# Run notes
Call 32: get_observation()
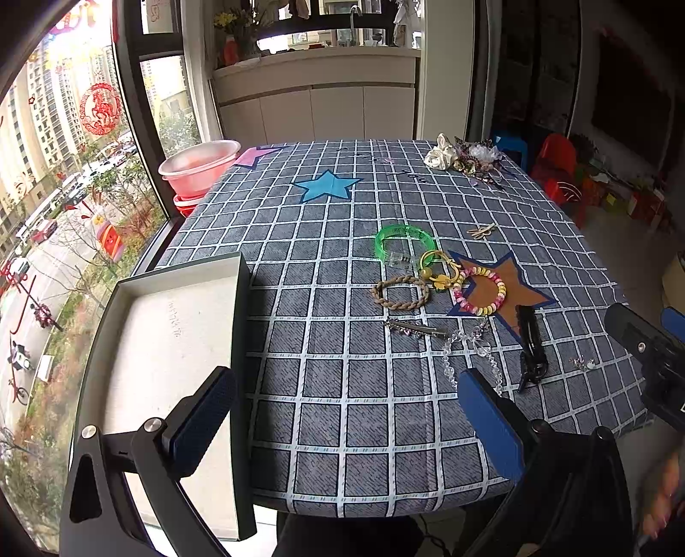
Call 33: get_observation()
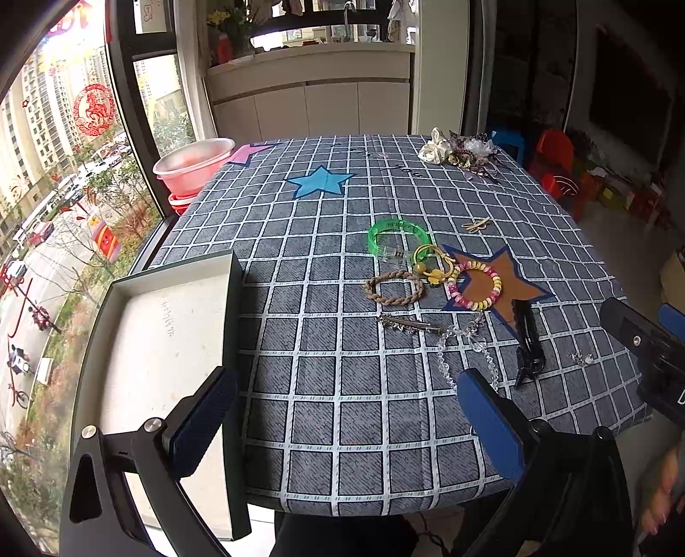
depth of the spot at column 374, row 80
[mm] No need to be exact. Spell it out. One thousand sixty-eight millimetres.
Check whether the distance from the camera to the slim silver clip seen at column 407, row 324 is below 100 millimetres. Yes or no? No.
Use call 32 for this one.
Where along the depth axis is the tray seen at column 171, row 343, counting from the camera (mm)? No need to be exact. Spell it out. Two hundred forty-two millimetres.
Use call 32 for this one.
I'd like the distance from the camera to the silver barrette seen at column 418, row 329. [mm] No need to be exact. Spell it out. Two hundred forty-five millimetres.
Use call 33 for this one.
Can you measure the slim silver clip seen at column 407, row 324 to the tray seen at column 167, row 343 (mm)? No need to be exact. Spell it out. Two hundred fifty-four millimetres.
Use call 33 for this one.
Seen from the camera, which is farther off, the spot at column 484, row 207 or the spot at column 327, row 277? The spot at column 484, row 207.
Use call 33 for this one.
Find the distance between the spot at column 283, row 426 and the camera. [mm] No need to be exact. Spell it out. One hundred ninety-three millimetres.
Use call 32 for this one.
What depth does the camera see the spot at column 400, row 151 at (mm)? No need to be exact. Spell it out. Five hundred fifty-eight millimetres.
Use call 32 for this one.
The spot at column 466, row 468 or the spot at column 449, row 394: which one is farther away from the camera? The spot at column 449, row 394.
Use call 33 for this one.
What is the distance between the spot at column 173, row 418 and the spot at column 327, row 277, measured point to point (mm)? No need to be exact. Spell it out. Two hundred thirty-seven millimetres.
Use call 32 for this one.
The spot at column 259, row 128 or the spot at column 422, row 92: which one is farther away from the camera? The spot at column 259, row 128.
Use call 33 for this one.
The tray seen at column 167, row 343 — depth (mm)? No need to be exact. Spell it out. Two hundred thirty-seven millimetres.
